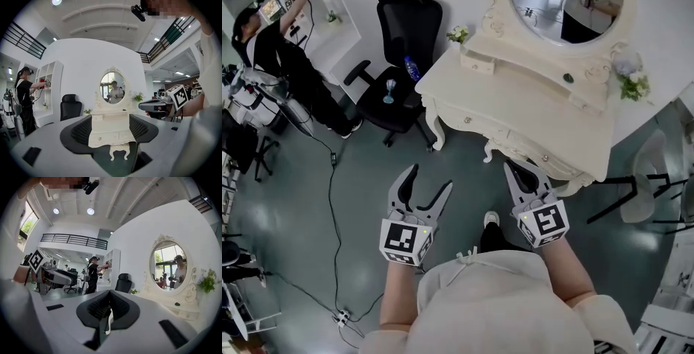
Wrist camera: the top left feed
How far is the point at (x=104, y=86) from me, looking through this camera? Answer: About 92.6 cm
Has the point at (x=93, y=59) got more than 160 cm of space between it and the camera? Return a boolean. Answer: False
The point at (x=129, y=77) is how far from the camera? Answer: About 93.8 cm
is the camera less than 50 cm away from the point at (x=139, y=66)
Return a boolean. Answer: False
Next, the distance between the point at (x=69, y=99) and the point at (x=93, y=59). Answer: About 92.9 cm
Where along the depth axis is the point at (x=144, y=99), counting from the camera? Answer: About 89.9 cm
